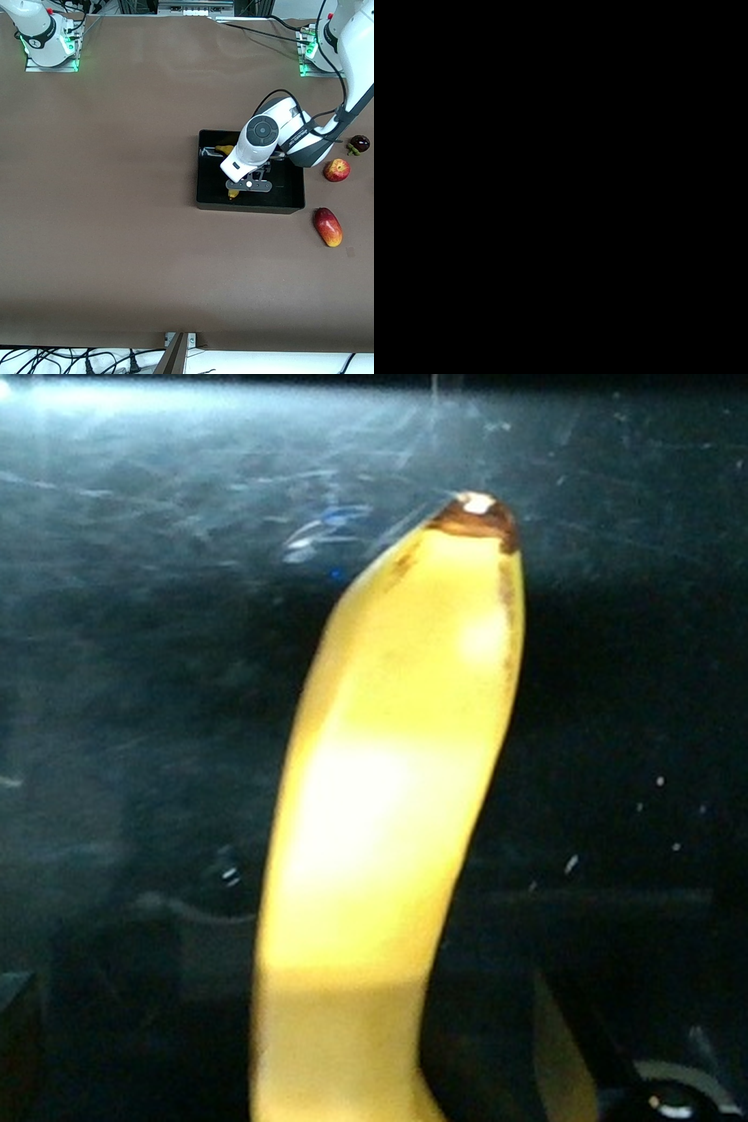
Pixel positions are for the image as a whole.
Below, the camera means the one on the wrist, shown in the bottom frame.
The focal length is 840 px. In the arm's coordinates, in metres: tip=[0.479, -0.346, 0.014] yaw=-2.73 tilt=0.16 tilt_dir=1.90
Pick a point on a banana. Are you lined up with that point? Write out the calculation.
Banana: pixel (382, 793)
Going straight down, the gripper lands at: (293, 988)
Gap right in the image ≈ 0.018 m
Gap up in the image ≈ 0.047 m
Image right, in the arm's axes = (cos(yaw), sin(yaw)) = (cos(-2.73), sin(-2.73)) = (-0.916, -0.400)
Image up, in the arm's axes = (-sin(yaw), cos(yaw)) = (0.400, -0.916)
Move = gap right · image right + gap up · image up = 0.018 · (-0.916, -0.400) + 0.047 · (0.400, -0.916) = (0.002, -0.050) m
Goal = tip + move = (0.479, -0.346) + (0.002, -0.050) = (0.481, -0.396) m
Distance to move = √(0.002² + (-0.050)²) = 0.050 m
Lined up (within 0.02 m)? 0.050 ≥ 0.02, so no
